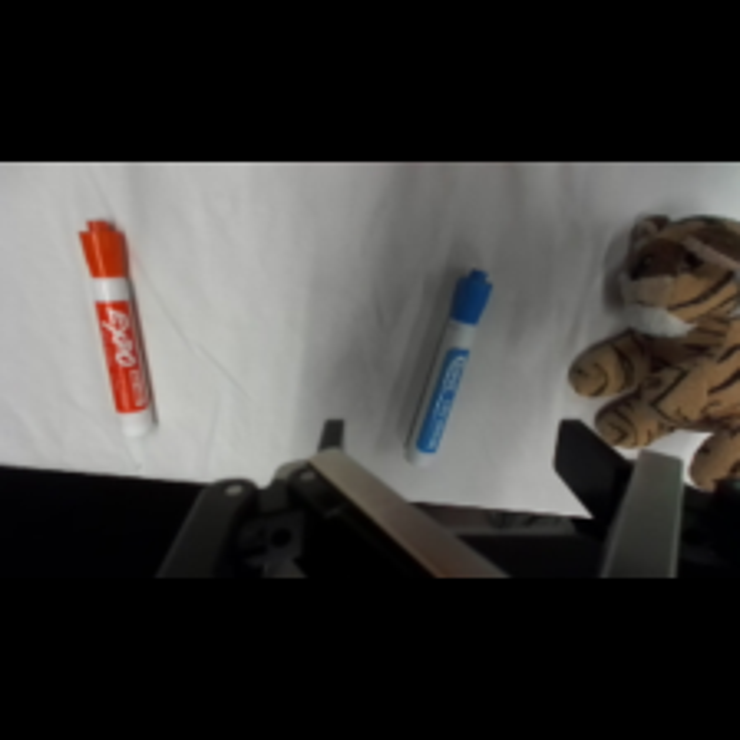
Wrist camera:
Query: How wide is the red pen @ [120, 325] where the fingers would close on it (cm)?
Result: 2.0 cm.
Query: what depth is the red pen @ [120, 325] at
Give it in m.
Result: 0.224 m.
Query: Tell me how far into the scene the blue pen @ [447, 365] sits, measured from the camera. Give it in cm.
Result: 23.6 cm.
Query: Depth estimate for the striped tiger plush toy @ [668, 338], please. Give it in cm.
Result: 20.4 cm.
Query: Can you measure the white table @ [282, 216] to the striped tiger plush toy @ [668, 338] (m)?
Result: 0.213 m.
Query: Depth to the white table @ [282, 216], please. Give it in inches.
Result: 8.6 in.
